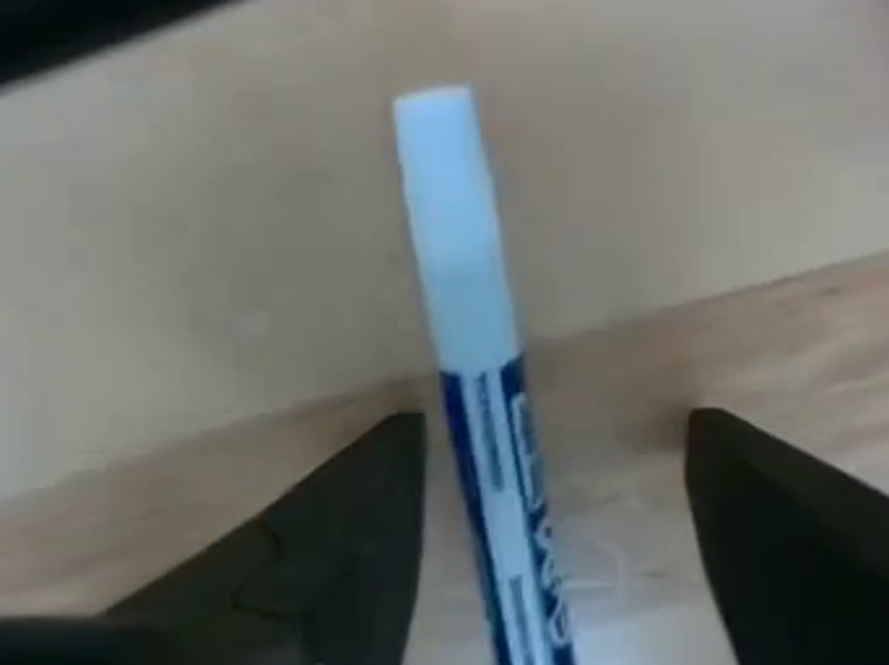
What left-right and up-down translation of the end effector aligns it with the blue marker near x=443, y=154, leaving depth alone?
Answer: 0.6in left and 1.6in up.
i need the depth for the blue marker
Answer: Around 3.5in.
